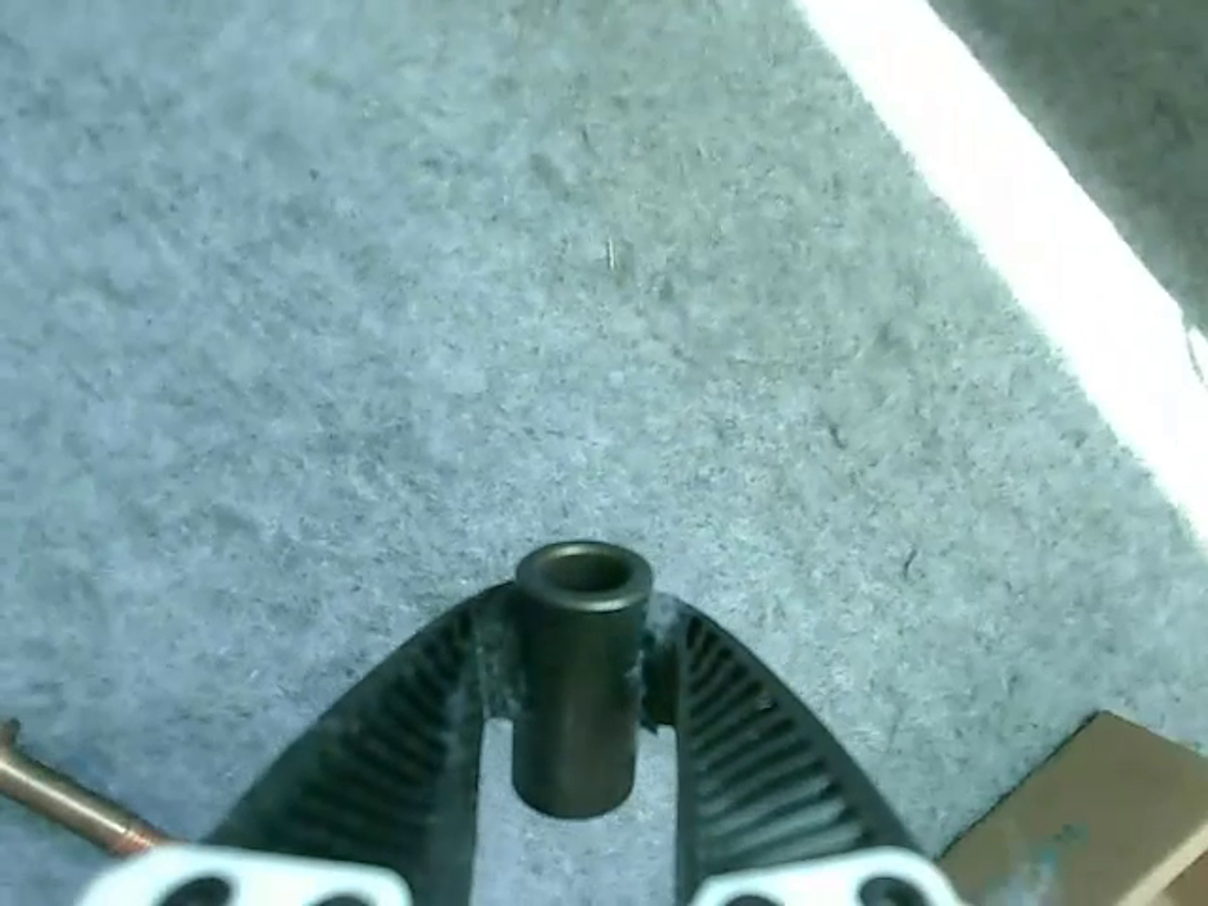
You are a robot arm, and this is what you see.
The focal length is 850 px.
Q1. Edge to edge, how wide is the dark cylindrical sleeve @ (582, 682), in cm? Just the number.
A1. 1.8

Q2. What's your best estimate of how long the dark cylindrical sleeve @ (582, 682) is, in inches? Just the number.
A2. 1.5

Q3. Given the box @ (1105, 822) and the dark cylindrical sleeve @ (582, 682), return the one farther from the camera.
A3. box

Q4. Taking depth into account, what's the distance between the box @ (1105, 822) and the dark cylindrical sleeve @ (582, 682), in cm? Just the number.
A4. 17.0

